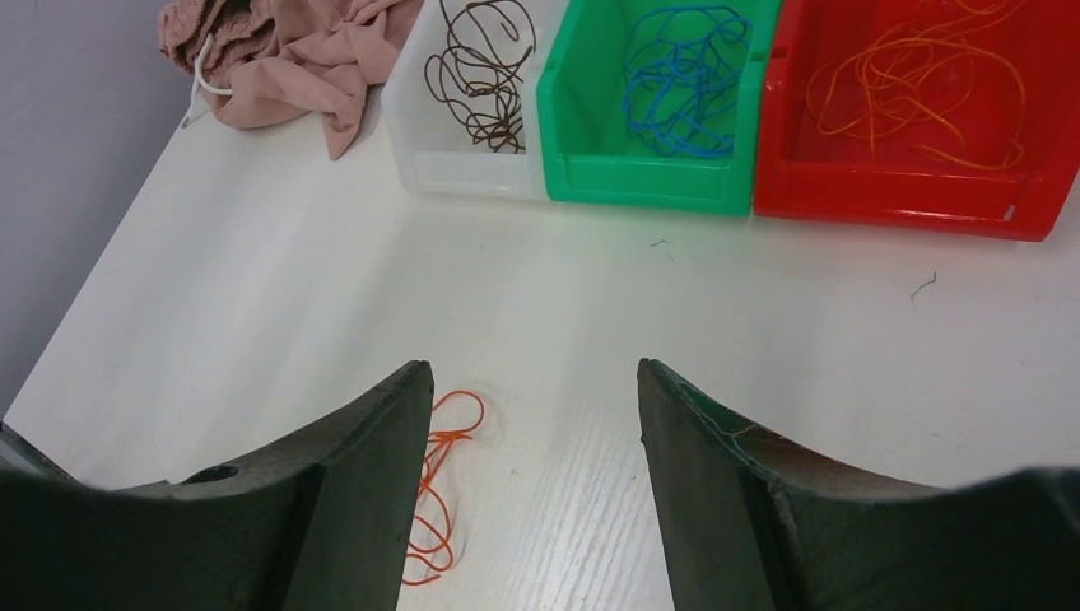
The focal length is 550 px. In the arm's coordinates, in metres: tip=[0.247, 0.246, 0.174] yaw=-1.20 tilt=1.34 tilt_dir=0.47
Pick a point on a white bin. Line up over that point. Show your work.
White bin: at (447, 164)
Spot straight below the gripper: (662, 460)
Gap right in the picture ≈ -0.118 m
Gap up in the picture ≈ 0.198 m
Picture right, in the arm's axes = (cos(yaw), sin(yaw)) = (cos(-1.20), sin(-1.20)) = (0.362, -0.932)
Picture up, in the arm's axes = (-sin(yaw), cos(yaw)) = (0.932, 0.362)
Move = gap right * picture right + gap up * picture up = -0.118 * (0.362, -0.932) + 0.198 * (0.932, 0.362) = (0.142, 0.182) m
Target = tip + move = (0.247, 0.246) + (0.142, 0.182) = (0.389, 0.428) m
Length of the move = sqrt(0.142^2 + 0.182^2) = 0.231 m
Lined up before moving (within 0.02 m)? 0.231 >= 0.02, so no
